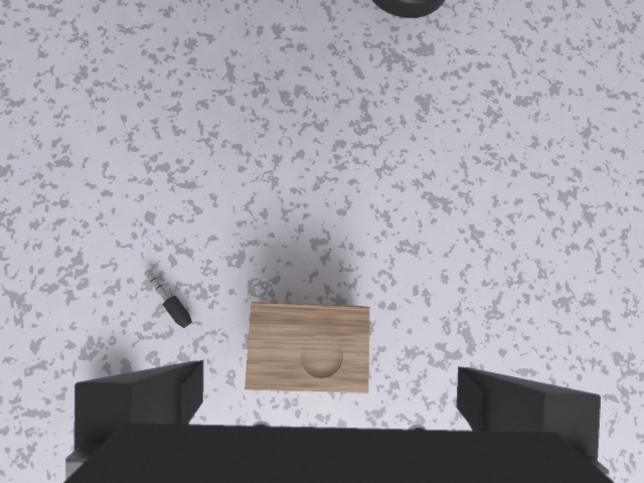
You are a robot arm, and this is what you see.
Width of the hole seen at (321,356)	2.7 cm
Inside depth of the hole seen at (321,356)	0.3 cm
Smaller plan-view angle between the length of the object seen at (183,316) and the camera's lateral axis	51 degrees
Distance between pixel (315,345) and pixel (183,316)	11.4 cm
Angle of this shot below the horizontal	80 degrees
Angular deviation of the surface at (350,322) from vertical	90 degrees
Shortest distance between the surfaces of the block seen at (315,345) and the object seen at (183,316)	5.4 cm
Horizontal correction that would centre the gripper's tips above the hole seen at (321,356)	0.5 cm
